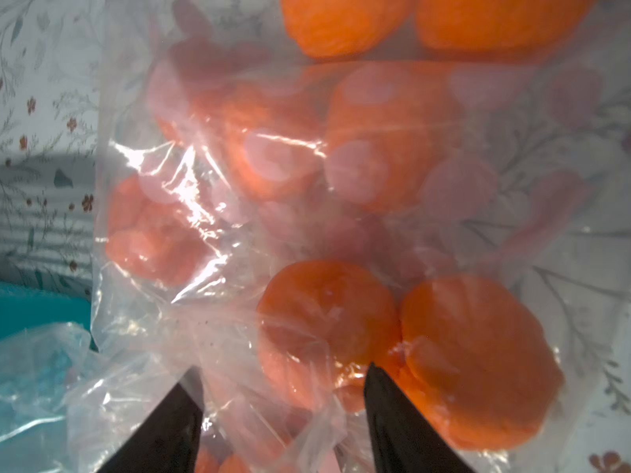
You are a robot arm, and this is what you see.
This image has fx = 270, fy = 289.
Input: Work out which of point (100, 106) and point (264, 359) is closer to the camera.
Output: point (264, 359)
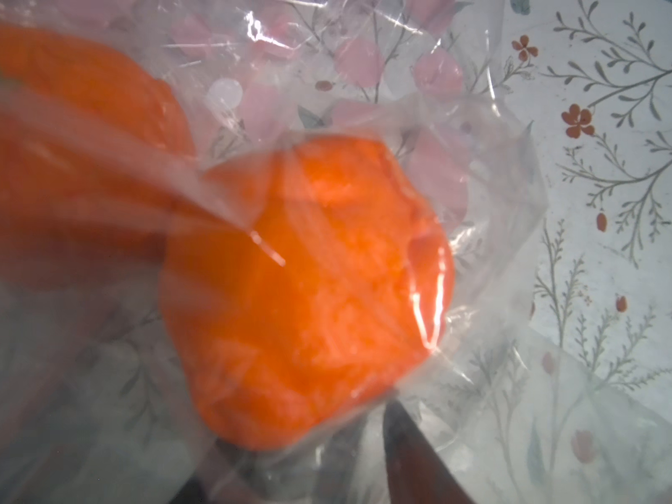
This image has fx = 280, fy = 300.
Input: Work out which of point (651, 264) and point (388, 435) is closer to the camera.
Output: point (388, 435)
